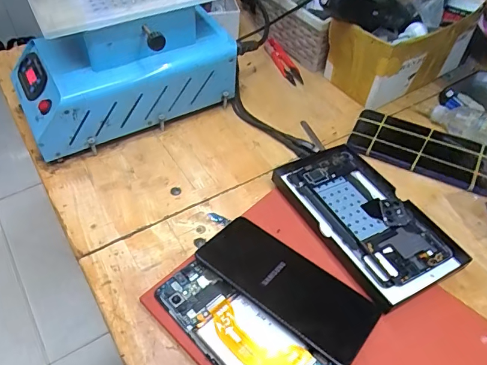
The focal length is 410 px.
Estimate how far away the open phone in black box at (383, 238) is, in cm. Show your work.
Edge pixels: (302, 158), (430, 286)
Actual size parallel to the image plane ≈ 18.0 cm
Size in pixels = √((430 − 302)² + (286 − 158)²) = 181 px
Depth = focal length × actual size ÷ size in pixels = 410 × 18.0 ÷ 181 = 40.8 cm
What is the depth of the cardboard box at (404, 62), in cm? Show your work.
Edge pixels: (325, 64), (465, 51)
Actual size parallel to the image plane ≈ 18.2 cm
Size in pixels = √((465 − 325)² + (64 − 51)²) = 141 px
Depth = focal length × actual size ÷ size in pixels = 410 × 18.2 ÷ 141 = 52.9 cm
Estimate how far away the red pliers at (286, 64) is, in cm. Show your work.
Edge pixels: (268, 38), (301, 84)
Actual size parallel to the image plane ≈ 8.0 cm
Size in pixels = √((301 − 268)² + (84 − 38)²) = 57 px
Depth = focal length × actual size ÷ size in pixels = 410 × 8.0 ÷ 57 = 57.5 cm
